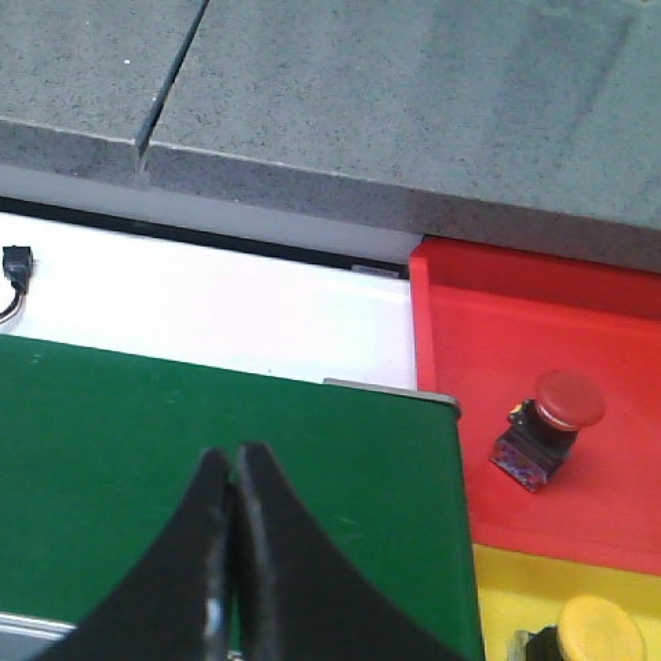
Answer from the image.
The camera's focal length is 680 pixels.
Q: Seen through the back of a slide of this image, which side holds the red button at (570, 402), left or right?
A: left
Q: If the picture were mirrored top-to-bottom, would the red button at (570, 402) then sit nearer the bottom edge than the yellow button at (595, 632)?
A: yes
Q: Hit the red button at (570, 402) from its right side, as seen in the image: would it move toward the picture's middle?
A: yes
